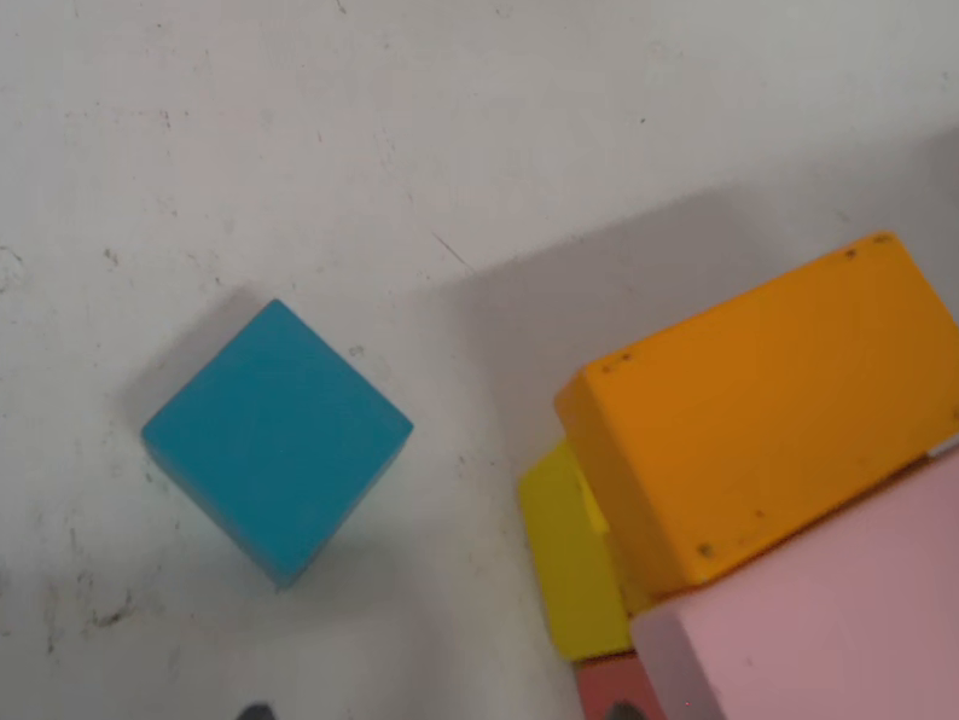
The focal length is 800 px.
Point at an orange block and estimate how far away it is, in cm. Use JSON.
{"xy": [779, 407], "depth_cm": 11.0}
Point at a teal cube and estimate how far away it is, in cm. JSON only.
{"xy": [279, 436], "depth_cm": 12.3}
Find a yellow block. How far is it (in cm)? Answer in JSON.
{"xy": [563, 557], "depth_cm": 12.5}
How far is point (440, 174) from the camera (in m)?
0.165
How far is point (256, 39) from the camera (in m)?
0.170
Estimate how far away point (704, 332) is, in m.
0.112
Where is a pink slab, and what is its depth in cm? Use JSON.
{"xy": [895, 643], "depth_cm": 9.8}
